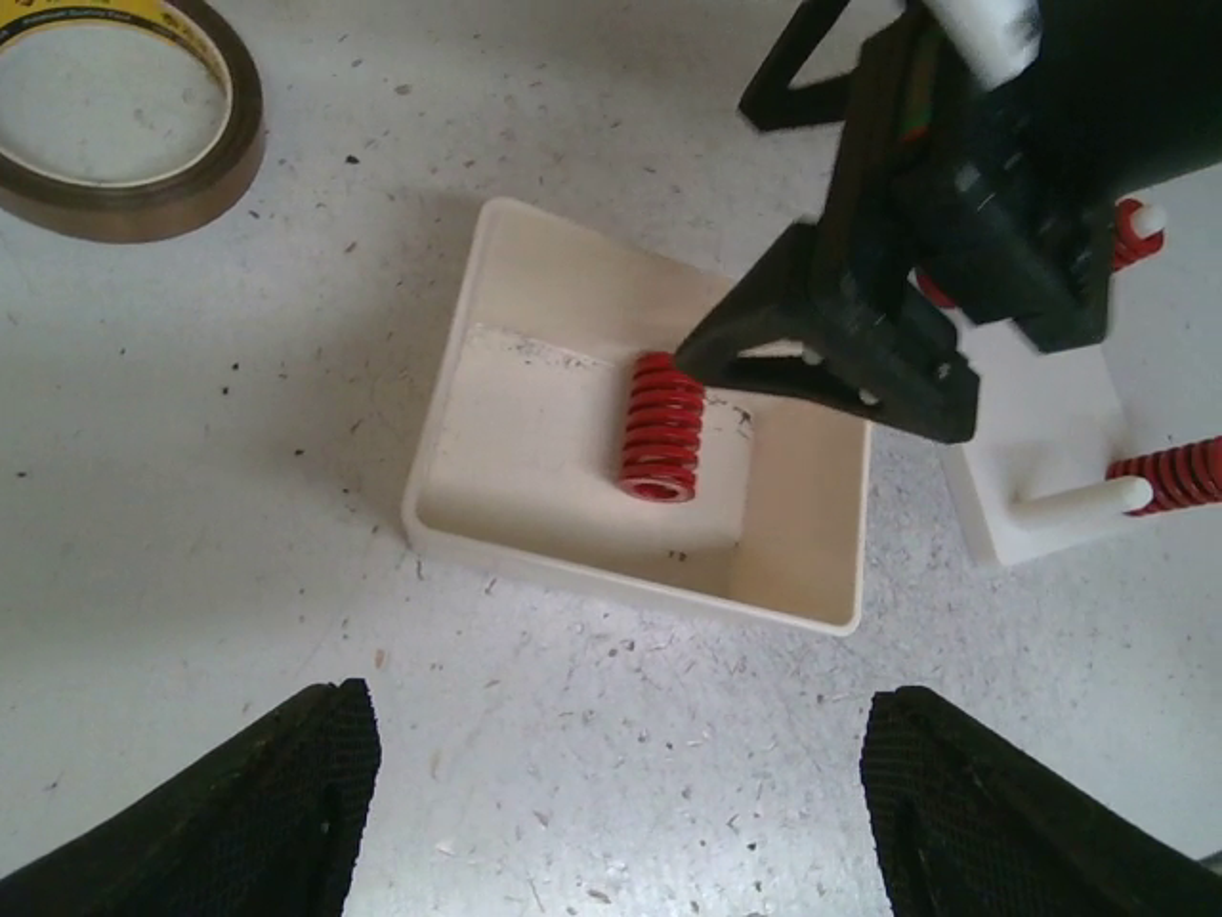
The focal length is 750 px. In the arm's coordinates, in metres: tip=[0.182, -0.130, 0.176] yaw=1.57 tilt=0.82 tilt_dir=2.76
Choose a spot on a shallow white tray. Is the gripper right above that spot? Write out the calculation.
Shallow white tray: pixel (501, 512)
Where the gripper would land: (446, 710)
Gap right in the picture: about 0.015 m
Gap up in the picture: about 0.070 m
Picture right, in the arm's axes = (cos(yaw), sin(yaw)) = (cos(1.57), sin(1.57)) = (0.001, 1.000)
Picture up, in the arm's axes = (-sin(yaw), cos(yaw)) = (-1.000, 0.001)
Move = gap right * picture right + gap up * picture up = 0.015 * (0.001, 1.000) + 0.070 * (-1.000, 0.001) = (-0.070, 0.015) m
Target = tip + move = (0.182, -0.130) + (-0.070, 0.015) = (0.112, -0.115) m
Distance to move = sqrt((-0.070)^2 + 0.015^2) = 0.072 m
Lined up (within 0.02 m)? 0.072 >= 0.02, so no
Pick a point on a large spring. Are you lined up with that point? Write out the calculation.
Large spring: pixel (659, 425)
Where the gripper would land: (446, 710)
Gap right in the picture: about 0.067 m
Gap up in the picture: about 0.101 m
Picture right, in the arm's axes = (cos(yaw), sin(yaw)) = (cos(1.57), sin(1.57)) = (0.001, 1.000)
Picture up, in the arm's axes = (-sin(yaw), cos(yaw)) = (-1.000, 0.001)
Move = gap right * picture right + gap up * picture up = 0.067 * (0.001, 1.000) + 0.101 * (-1.000, 0.001) = (-0.101, 0.067) m
Target = tip + move = (0.182, -0.130) + (-0.101, 0.067) = (0.081, -0.063) m
Distance to move = sqrt((-0.101)^2 + 0.067^2) = 0.121 m
Lined up (within 0.02 m)? 0.121 >= 0.02, so no
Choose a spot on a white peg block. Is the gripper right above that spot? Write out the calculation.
White peg block: pixel (1041, 430)
Where the gripper would land: (446, 710)
Gap right in the picture: about 0.280 m
Gap up in the picture: about 0.129 m
Picture right, in the arm's axes = (cos(yaw), sin(yaw)) = (cos(1.57), sin(1.57)) = (0.001, 1.000)
Picture up, in the arm's axes = (-sin(yaw), cos(yaw)) = (-1.000, 0.001)
Move = gap right * picture right + gap up * picture up = 0.280 * (0.001, 1.000) + 0.129 * (-1.000, 0.001) = (-0.129, 0.280) m
Target = tip + move = (0.182, -0.130) + (-0.129, 0.280) = (0.053, 0.150) m
Distance to move = sqrt((-0.129)^2 + 0.280^2) = 0.308 m
Lined up (within 0.02 m)? 0.308 >= 0.02, so no
